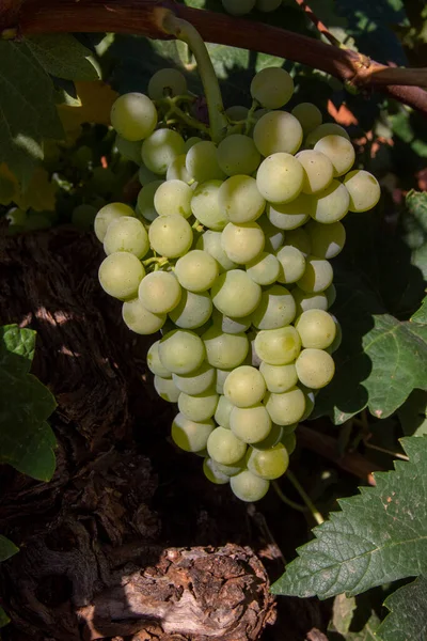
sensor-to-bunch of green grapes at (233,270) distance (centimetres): 41.9
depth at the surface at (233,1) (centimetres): 48.0
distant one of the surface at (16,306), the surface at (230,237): surface at (16,306)
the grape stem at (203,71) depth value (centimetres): 42.6
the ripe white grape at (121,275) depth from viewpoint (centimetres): 41.6
